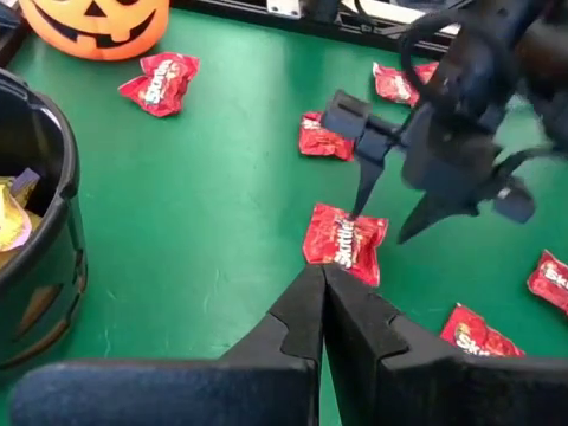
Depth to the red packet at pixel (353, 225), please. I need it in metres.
Around 0.368 metres.
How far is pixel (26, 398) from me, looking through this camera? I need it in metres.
0.036 metres.
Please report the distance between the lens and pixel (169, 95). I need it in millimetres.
Its depth is about 406 millimetres.
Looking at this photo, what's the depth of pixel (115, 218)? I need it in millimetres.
Depth: 326 millimetres.
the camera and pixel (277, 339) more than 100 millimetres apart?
No
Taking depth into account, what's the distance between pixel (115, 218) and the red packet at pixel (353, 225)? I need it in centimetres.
It comes to 21.3 centimetres.
